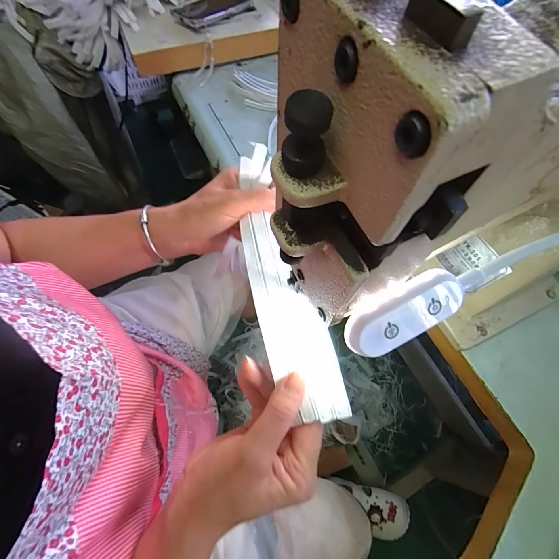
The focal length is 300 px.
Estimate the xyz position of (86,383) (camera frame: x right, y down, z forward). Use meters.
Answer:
(-0.112, 0.061, 0.174)

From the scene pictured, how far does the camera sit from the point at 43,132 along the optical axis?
0.631m

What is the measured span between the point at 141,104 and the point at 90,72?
3.466 ft

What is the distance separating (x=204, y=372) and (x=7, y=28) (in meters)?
0.738

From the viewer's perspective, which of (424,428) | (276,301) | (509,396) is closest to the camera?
(276,301)

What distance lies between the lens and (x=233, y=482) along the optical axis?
19.3cm

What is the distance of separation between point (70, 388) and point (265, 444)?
12.1 centimetres

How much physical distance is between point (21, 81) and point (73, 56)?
108 millimetres

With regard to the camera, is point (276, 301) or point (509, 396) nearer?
point (276, 301)

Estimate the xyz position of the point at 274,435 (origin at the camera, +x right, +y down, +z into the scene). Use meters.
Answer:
(-0.003, 0.105, 0.201)

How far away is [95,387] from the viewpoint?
0.600ft

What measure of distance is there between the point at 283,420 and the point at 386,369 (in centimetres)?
98.9

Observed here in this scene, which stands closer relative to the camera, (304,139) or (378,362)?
(304,139)

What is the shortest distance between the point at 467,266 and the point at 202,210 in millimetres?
323

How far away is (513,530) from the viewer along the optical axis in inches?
12.25

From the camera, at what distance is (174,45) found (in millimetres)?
549

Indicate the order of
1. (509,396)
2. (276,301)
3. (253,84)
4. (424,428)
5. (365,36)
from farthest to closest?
(424,428), (253,84), (509,396), (276,301), (365,36)

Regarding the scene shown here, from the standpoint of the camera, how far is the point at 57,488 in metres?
0.150

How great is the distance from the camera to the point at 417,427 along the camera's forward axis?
3.304ft

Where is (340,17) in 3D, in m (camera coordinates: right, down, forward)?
(0.014, -0.059, 0.068)

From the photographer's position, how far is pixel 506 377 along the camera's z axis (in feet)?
1.234

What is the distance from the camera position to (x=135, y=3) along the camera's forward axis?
0.573 metres

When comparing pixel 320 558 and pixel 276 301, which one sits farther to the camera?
pixel 320 558
